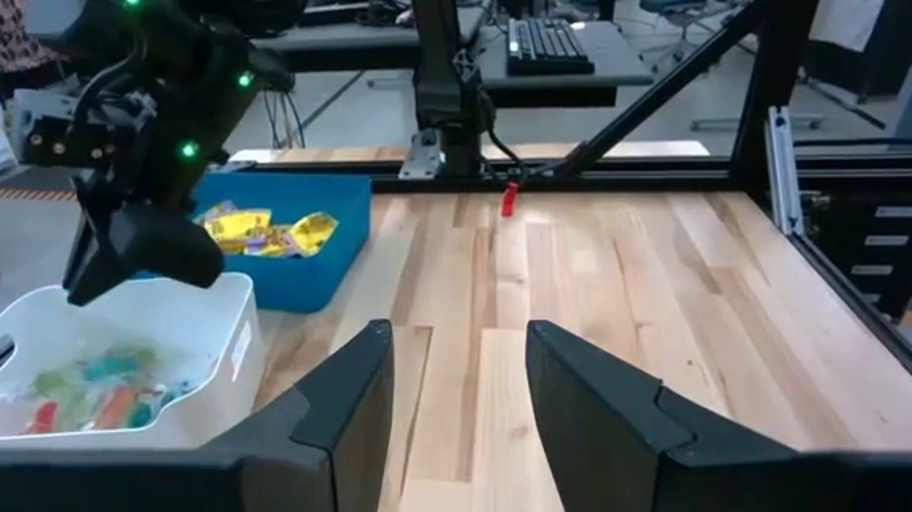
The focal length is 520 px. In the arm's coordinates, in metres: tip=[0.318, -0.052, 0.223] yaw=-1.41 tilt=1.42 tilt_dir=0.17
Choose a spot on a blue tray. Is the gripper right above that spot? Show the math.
Blue tray: at (298, 284)
Going straight down, the gripper lands: below the image
Offset right in the image: about -0.126 m
Offset up in the image: about 0.320 m
Image right, in the arm's axes = (cos(yaw), sin(yaw)) = (cos(-1.41), sin(-1.41)) = (0.160, -0.987)
Image up, in the arm's axes = (-sin(yaw), cos(yaw)) = (0.987, 0.160)
Move = offset right * image right + offset up * image up = -0.126 * (0.160, -0.987) + 0.320 * (0.987, 0.160) = (0.296, 0.176) m
Goal = tip + move = (0.318, -0.052) + (0.296, 0.176) = (0.614, 0.124) m
Length of the move = sqrt(0.296^2 + 0.176^2) = 0.344 m
Lined up (within 0.02 m)? 0.344 >= 0.02, so no
